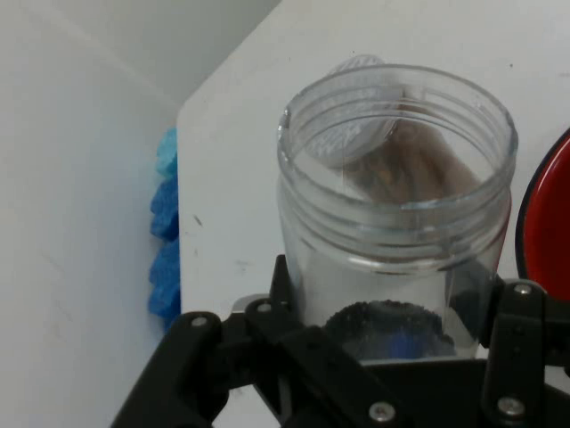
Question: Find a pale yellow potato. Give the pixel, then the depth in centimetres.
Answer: The camera can't see the pale yellow potato from here.

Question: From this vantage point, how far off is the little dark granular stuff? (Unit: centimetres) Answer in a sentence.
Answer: It's 15.6 cm away.

